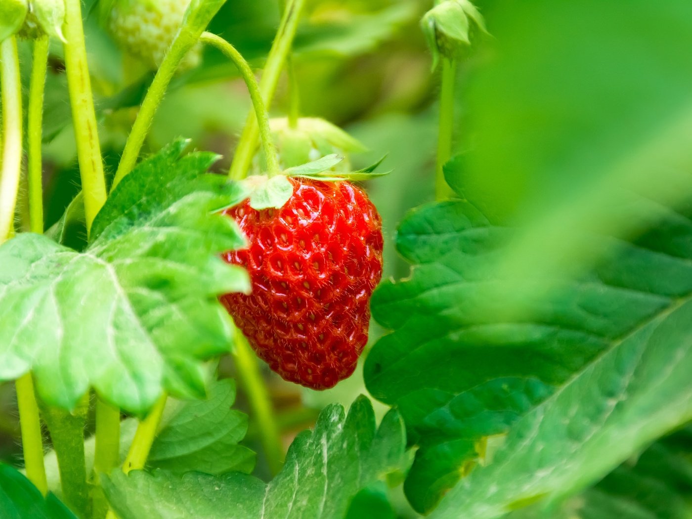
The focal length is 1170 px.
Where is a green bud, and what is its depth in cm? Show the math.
Location: (312, 142)
Edges: (272, 136), (365, 149)
Size in pixels = sqrt((365 - 272)**2 + (149 - 136)**2) = 94 px
Real size ~ 1.9 cm
Depth = focal length * real size / size in pixels = 1170 * 1.9 / 94 = 23.6 cm
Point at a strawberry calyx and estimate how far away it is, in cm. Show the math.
Location: (309, 170)
Edges: (248, 192), (384, 157)
Size in pixels = sqrt((384 - 248)**2 + (192 - 157)**2) = 140 px
Real size ~ 2.3 cm
Depth = focal length * real size / size in pixels = 1170 * 2.3 / 140 = 19.2 cm
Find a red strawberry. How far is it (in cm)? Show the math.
Location: (309, 280)
Edges: (298, 383), (319, 182)
Size in pixels = sqrt((319 - 298)**2 + (383 - 182)**2) = 202 px
Real size ~ 3.3 cm
Depth = focal length * real size / size in pixels = 1170 * 3.3 / 202 = 19.1 cm
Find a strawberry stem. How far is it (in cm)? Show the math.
Location: (36, 133)
Edges: (33, 232), (39, 38)
Size in pixels = sqrt((39 - 33)**2 + (232 - 38)**2) = 194 px
Real size ~ 3.1 cm
Depth = focal length * real size / size in pixels = 1170 * 3.1 / 194 = 18.7 cm
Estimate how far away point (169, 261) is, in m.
0.155
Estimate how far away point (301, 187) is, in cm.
19.2
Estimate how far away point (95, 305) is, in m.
0.155
